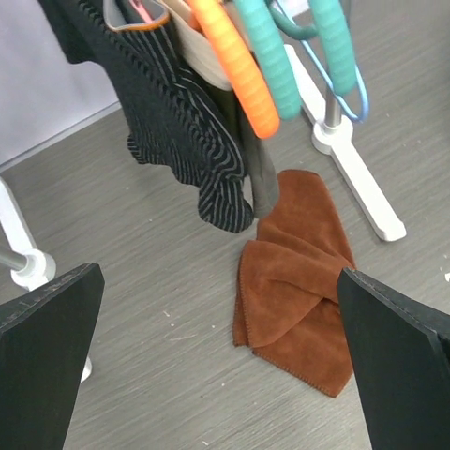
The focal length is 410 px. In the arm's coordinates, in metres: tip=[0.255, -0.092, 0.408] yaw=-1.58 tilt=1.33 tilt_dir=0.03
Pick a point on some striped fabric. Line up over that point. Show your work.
Striped fabric: at (181, 138)
Where the gripper would land: (271, 379)
Offset right in the image ~ -0.040 m
Offset up in the image ~ 0.133 m
Image right, in the arm's axes = (cos(yaw), sin(yaw)) = (cos(-1.58), sin(-1.58)) = (-0.009, -1.000)
Image up, in the arm's axes = (-sin(yaw), cos(yaw)) = (1.000, -0.009)
Move = offset right * image right + offset up * image up = -0.040 * (-0.009, -1.000) + 0.133 * (1.000, -0.009) = (0.133, 0.039) m
Goal = tip + move = (0.255, -0.092) + (0.133, 0.039) = (0.388, -0.053) m
Distance to move = sqrt(0.133**2 + 0.039**2) = 0.139 m
Lined up already (within 0.02 m)? 0.139 >= 0.02, so no
